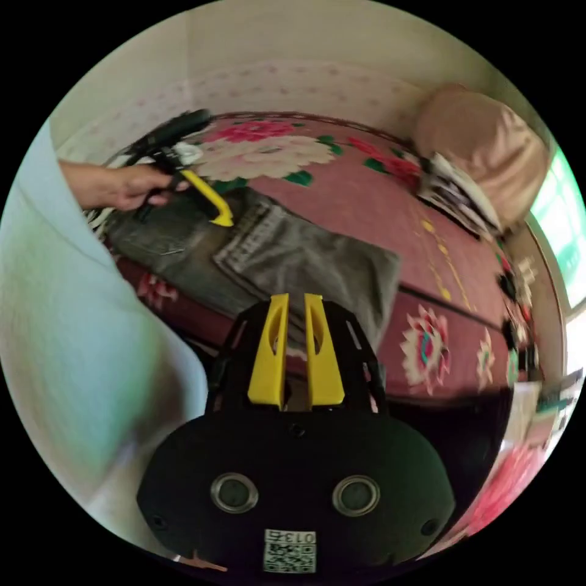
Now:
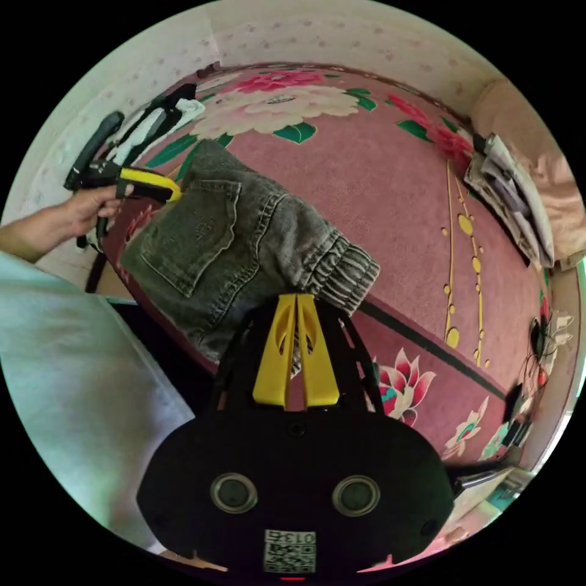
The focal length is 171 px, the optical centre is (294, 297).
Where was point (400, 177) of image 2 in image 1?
[379, 204]
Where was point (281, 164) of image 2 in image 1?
[303, 202]
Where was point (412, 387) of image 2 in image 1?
[437, 330]
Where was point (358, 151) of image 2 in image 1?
[347, 190]
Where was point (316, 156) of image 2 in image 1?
[324, 196]
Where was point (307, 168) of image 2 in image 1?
[322, 205]
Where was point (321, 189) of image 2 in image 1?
[337, 218]
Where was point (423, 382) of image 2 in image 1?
[442, 325]
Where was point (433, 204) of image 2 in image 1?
[403, 218]
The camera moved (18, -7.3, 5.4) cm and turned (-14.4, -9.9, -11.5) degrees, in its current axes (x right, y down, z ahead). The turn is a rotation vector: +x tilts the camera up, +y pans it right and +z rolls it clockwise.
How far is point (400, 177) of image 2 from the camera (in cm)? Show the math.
Same point in image 1: (379, 204)
Lens distortion: too large to triangulate
Depth by eye ≈ 27.8 cm
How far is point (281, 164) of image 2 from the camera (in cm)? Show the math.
Same point in image 1: (303, 202)
Lens distortion: too large to triangulate
Depth by eye ≈ 29.0 cm
